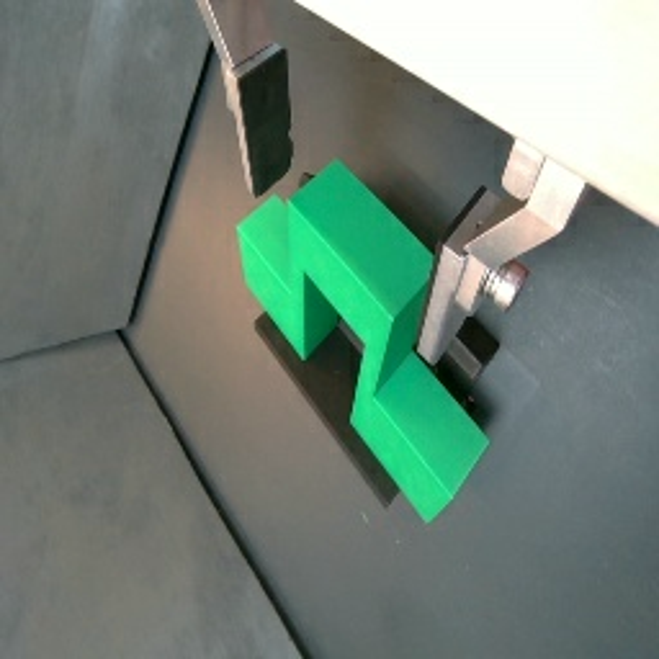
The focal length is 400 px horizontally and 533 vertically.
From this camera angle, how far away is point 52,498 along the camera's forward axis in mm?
354

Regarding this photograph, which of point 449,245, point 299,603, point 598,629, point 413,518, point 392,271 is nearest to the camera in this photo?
point 449,245

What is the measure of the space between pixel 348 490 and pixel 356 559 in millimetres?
38

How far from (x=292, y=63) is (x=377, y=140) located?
79 mm

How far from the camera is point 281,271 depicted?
224 mm

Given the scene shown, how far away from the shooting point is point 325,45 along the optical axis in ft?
0.848

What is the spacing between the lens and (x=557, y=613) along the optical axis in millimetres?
214

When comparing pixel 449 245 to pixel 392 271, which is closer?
pixel 449 245

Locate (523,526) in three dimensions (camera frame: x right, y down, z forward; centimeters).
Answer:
(11.1, 8.2, 21.9)

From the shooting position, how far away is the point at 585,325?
7.70 inches

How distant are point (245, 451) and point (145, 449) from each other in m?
0.106

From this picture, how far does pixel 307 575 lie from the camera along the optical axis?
1.011 ft

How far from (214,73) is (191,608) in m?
0.320

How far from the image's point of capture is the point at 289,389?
0.986 ft

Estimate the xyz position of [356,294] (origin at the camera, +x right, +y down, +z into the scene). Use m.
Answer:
(0.014, -0.010, 0.162)

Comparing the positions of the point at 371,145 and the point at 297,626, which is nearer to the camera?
the point at 371,145

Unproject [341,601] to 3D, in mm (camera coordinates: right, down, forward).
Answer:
(14, 149, 293)

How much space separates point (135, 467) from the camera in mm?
362

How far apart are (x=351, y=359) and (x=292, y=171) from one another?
4.26 inches

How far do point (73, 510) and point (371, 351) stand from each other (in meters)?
0.318

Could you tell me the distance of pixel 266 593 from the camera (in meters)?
0.334

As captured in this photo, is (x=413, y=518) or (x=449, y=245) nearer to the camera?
(x=449, y=245)

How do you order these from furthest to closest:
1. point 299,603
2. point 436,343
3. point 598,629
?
1. point 299,603
2. point 598,629
3. point 436,343
